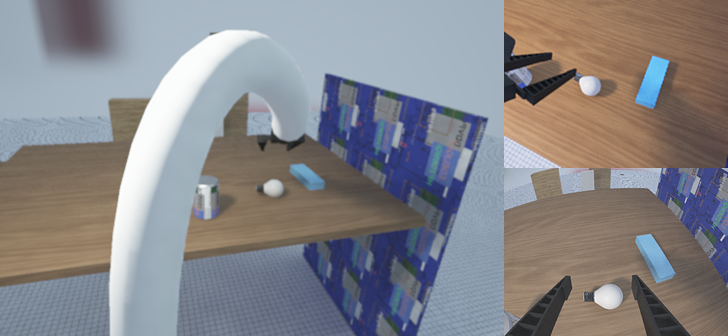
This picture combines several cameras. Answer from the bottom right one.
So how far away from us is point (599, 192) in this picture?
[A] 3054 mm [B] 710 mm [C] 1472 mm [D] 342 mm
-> B
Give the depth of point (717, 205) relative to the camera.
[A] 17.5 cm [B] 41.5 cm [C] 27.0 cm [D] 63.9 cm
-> B
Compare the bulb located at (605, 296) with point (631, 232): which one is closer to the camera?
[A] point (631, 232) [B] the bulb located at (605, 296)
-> B
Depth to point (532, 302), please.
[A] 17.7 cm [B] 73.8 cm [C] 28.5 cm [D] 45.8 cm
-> C
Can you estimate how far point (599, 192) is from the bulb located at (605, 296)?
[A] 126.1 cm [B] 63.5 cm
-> B
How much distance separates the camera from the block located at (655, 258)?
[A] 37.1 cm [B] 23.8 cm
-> A
